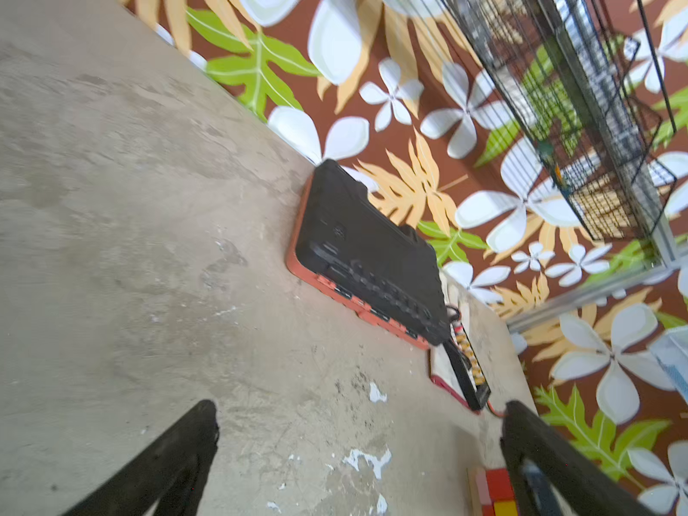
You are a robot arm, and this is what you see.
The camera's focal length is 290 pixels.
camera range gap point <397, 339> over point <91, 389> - 23.6cm
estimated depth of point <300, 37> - 41.7cm
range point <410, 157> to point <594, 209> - 37.2cm
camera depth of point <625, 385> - 61.4cm
